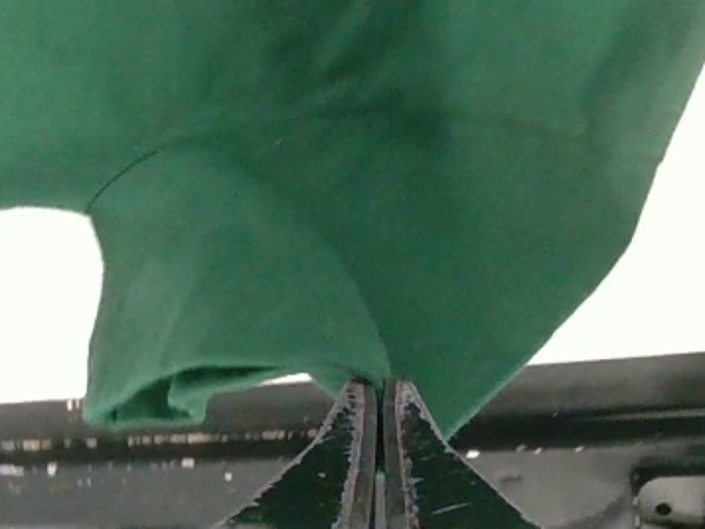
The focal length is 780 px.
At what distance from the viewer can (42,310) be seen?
14.78 inches

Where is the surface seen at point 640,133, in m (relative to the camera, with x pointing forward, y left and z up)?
(0.271, -0.104, 0.048)

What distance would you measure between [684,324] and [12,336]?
1.029ft

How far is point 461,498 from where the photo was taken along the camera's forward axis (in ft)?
0.282

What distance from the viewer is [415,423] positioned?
11.5 cm

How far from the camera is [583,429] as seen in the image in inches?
12.61

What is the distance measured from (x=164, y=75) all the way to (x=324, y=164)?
6.8 cm

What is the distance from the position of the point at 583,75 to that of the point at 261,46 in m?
0.114

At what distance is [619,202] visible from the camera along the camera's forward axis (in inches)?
10.86

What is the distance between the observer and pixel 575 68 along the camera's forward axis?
26.3cm

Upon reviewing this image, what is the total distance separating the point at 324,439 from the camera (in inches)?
4.30

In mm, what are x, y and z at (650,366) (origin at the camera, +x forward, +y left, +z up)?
(308, -124, -41)

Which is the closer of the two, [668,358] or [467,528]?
[467,528]

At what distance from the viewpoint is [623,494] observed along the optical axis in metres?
0.315

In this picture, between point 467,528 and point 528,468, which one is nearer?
point 467,528

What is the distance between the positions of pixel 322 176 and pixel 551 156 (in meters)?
0.083

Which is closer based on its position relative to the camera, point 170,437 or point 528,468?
point 528,468

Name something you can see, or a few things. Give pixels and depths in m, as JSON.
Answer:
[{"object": "green shirt", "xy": [299, 32], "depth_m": 0.275}]
